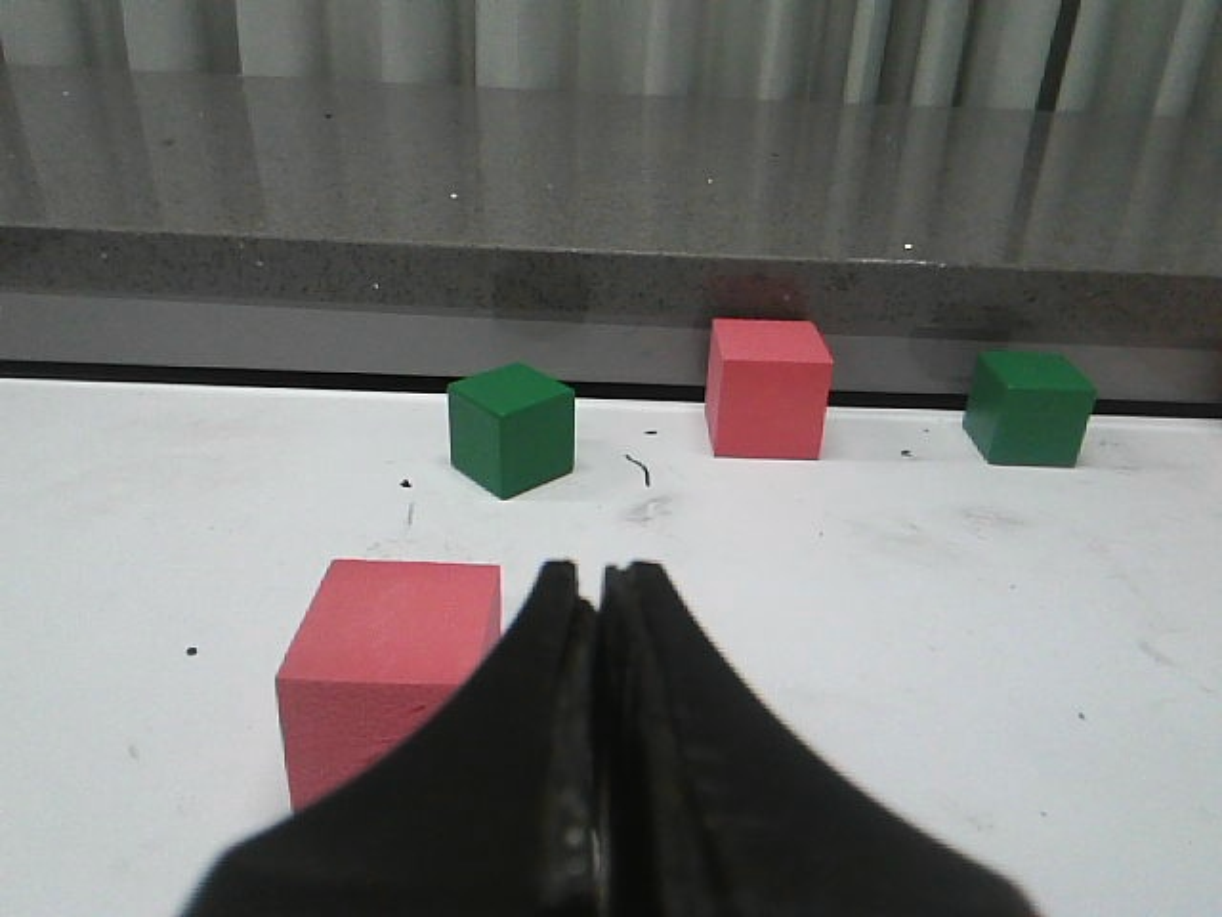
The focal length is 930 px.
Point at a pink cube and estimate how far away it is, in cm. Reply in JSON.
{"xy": [770, 367], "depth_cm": 50.6}
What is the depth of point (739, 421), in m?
0.52
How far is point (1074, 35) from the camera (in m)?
1.12
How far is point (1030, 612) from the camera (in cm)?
41.9
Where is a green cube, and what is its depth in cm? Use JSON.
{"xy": [510, 411], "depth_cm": 46.5}
